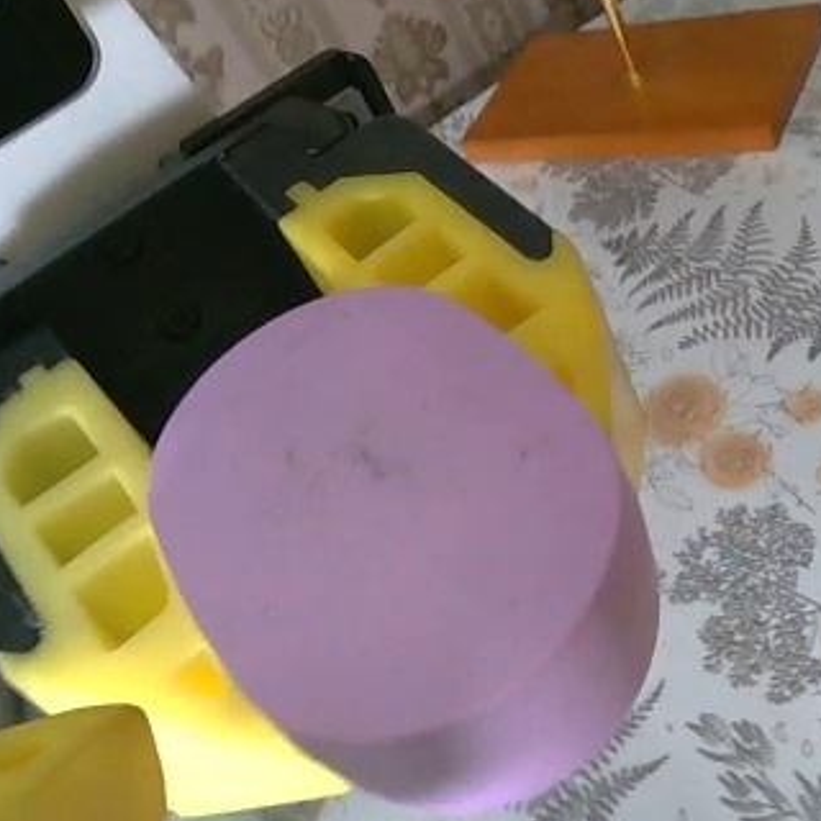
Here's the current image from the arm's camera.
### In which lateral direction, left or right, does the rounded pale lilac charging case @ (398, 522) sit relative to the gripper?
Left

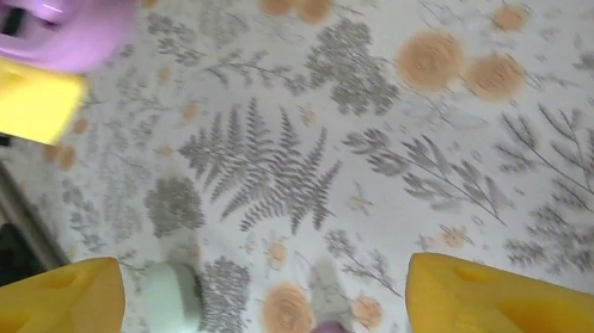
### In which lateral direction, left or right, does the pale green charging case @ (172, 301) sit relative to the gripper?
Left

